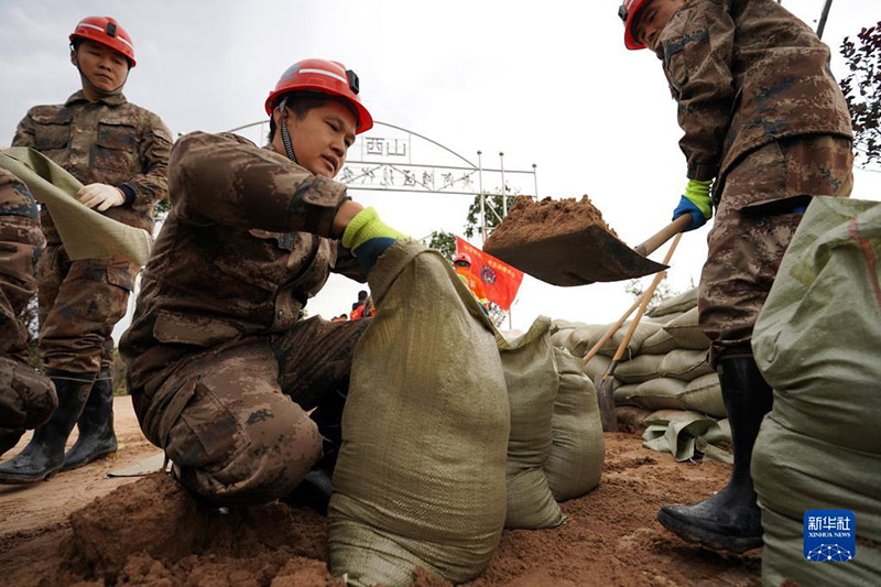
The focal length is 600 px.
<question>Which is physically bigger? the black rubber boot @ (x=739, y=492) or the filled sandbag @ (x=420, y=432)
Tell me briefly.</question>
<answer>The filled sandbag wins.</answer>
<question>The green woven sandbag @ (x=530, y=426) length? (in m) No need to be exact. Tell me briefly.</question>
<answer>I'd put the green woven sandbag @ (x=530, y=426) at 0.5 m.</answer>
<question>Across, is the filled sandbag @ (x=420, y=432) bigger than 0.7 m? Return a boolean.</question>
<answer>False</answer>
